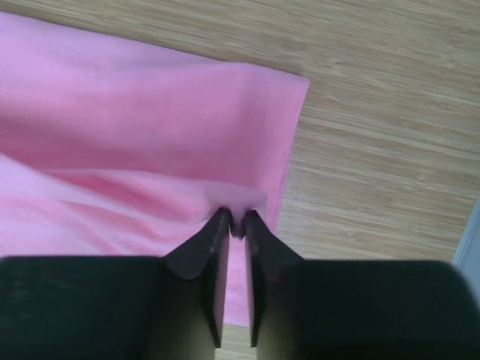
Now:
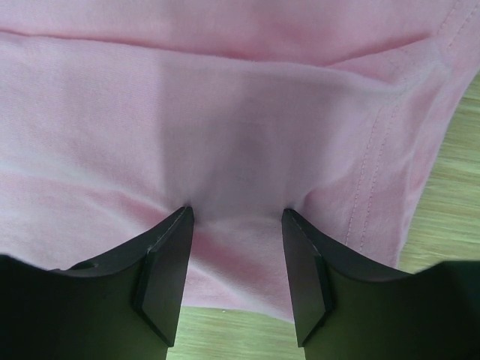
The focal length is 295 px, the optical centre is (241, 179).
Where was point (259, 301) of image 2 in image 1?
hidden
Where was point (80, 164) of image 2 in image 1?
[45, 192]
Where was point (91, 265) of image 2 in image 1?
on the gripper
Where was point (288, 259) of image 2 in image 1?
on the gripper
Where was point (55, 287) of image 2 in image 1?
on the gripper
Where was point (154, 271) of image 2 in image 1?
on the gripper
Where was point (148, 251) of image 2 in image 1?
on the gripper
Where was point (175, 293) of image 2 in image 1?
on the gripper
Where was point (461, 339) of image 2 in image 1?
on the gripper
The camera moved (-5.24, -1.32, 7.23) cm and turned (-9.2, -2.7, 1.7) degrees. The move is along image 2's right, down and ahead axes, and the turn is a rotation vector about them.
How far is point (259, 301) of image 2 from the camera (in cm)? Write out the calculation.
In image 1: hidden, so can't triangulate
Estimated depth ≈ 17.4 cm
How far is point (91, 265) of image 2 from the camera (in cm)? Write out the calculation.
In image 1: it moves with the camera, so can't triangulate
Estimated depth ≈ 7.4 cm
